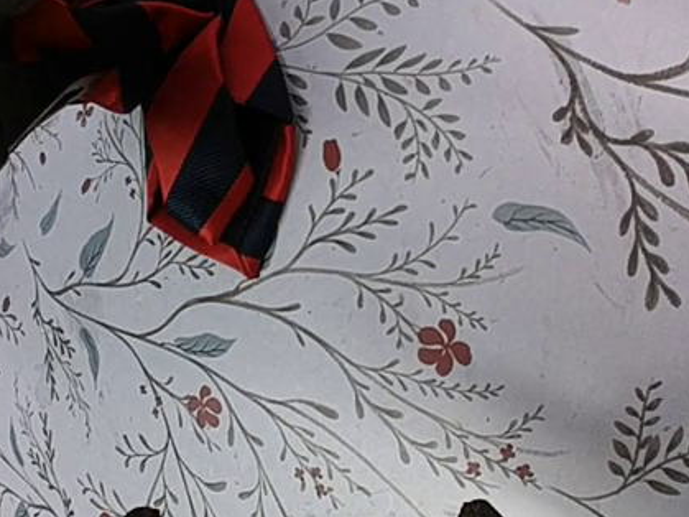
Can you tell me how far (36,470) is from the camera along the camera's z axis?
24.7cm

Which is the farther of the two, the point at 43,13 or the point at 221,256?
the point at 221,256

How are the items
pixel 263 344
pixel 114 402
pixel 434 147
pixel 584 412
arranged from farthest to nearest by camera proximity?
pixel 114 402 → pixel 263 344 → pixel 434 147 → pixel 584 412

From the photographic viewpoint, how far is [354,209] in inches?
6.10

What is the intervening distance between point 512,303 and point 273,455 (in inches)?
3.42

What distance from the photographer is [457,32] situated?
0.458 feet

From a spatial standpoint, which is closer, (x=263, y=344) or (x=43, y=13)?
(x=43, y=13)

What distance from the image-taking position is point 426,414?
141 millimetres

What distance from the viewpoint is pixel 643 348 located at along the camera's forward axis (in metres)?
0.11

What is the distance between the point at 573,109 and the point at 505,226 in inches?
1.29

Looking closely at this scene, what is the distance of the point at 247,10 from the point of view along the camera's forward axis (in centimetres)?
17.4

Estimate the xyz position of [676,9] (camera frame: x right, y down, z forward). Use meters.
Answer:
(0.080, -0.058, 0.109)

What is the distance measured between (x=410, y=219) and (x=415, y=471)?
67 mm

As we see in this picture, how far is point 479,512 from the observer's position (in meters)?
0.09

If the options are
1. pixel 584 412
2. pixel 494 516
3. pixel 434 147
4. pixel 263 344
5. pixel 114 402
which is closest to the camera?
pixel 494 516

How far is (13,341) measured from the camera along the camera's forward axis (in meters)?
0.26

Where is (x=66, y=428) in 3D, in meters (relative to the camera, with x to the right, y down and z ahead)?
(-0.127, 0.080, 0.230)

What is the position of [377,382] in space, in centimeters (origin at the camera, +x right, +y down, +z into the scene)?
(0.9, 3.3, 14.9)

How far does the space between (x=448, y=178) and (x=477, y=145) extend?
11 mm

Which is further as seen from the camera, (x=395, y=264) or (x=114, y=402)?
(x=114, y=402)

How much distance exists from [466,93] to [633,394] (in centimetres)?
8.4

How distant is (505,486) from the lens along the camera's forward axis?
5.04 inches

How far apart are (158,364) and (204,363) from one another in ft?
0.08
